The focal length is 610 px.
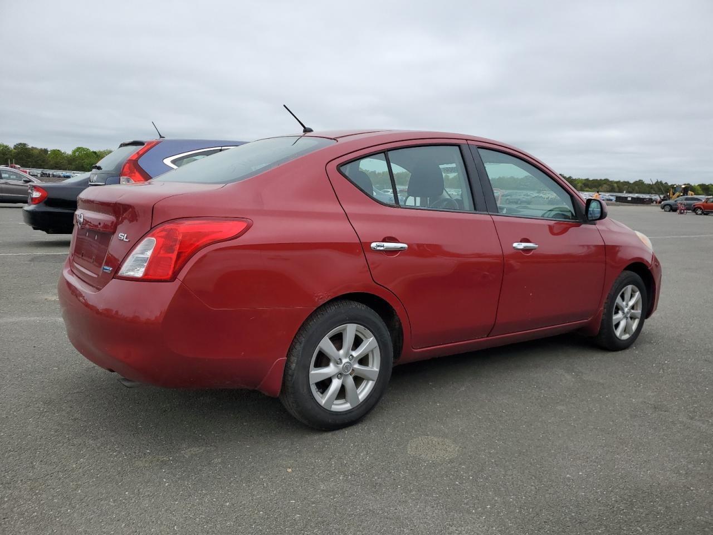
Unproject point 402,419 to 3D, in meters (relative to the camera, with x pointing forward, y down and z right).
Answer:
(3.38, 0.84, 0.26)

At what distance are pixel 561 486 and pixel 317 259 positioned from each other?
151 centimetres

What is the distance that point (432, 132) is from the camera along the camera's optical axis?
387 cm

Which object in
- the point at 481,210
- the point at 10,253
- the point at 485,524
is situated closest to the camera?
the point at 485,524

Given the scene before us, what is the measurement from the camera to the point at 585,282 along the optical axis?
14.5ft

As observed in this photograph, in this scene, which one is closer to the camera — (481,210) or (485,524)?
(485,524)

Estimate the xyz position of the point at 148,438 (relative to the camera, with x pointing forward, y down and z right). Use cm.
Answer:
(302, 85, -103)

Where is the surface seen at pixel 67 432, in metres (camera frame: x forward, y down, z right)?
(3.04, 0.82, -1.44)

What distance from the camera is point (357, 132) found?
3750 mm

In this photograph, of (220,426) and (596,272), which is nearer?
(220,426)

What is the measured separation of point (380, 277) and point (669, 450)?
67.1 inches

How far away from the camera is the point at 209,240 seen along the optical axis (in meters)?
2.71

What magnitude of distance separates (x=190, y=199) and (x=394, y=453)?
1.54 meters

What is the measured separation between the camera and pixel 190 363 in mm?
2742

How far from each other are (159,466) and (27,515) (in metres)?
0.56

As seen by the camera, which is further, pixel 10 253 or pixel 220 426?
pixel 10 253

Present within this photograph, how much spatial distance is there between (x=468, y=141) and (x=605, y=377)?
1890 mm

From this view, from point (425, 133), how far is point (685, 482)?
2358mm

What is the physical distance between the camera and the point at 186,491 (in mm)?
2553

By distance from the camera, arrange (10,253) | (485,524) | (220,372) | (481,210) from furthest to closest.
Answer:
(10,253) → (481,210) → (220,372) → (485,524)

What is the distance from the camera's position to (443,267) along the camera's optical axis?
11.5 feet

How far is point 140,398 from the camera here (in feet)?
11.5

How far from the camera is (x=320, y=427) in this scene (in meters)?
3.13
